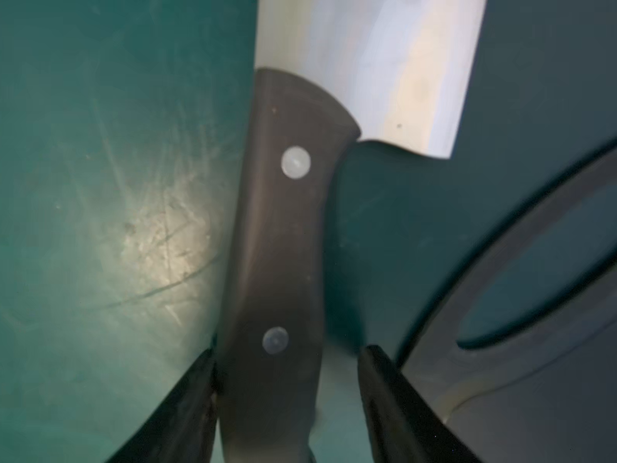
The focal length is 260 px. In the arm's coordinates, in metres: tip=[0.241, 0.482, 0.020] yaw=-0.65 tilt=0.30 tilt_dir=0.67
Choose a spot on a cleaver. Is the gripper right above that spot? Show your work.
Cleaver: at (363, 66)
Spot straight below the gripper: (296, 377)
Offset right in the picture ≈ 0.016 m
Offset up in the picture ≈ 0.094 m
Picture right, in the arm's axes = (cos(yaw), sin(yaw)) = (cos(-0.65), sin(-0.65)) = (0.796, -0.605)
Picture up, in the arm's axes = (-sin(yaw), cos(yaw)) = (0.605, 0.796)
Move = offset right × picture right + offset up × picture up = 0.016 × (0.796, -0.605) + 0.094 × (0.605, 0.796) = (0.070, 0.065) m
Goal = tip + move = (0.241, 0.482) + (0.070, 0.065) = (0.311, 0.547) m
Length of the move = √(0.070² + 0.065²) = 0.096 m
Lined up (within 0.02 m)? 0.096 ≥ 0.02, so no
